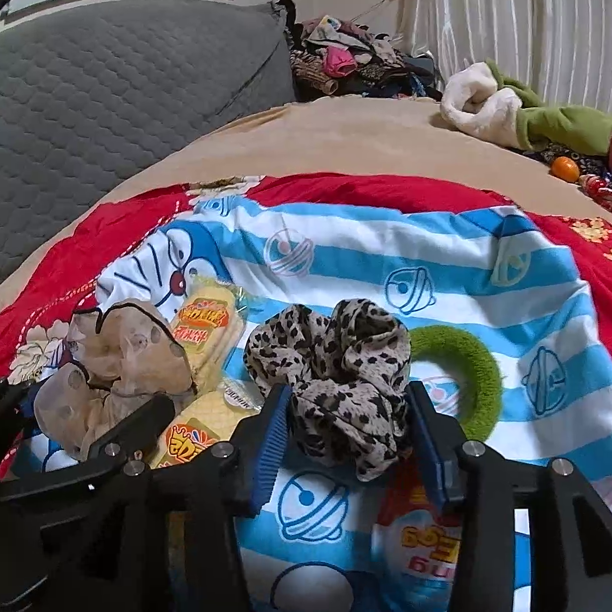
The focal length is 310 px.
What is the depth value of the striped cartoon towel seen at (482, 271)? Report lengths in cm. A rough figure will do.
19 cm
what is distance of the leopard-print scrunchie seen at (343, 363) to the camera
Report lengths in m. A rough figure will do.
0.12 m
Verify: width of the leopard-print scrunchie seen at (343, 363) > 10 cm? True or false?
false
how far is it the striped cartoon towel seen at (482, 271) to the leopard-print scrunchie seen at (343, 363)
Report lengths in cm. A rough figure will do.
13 cm
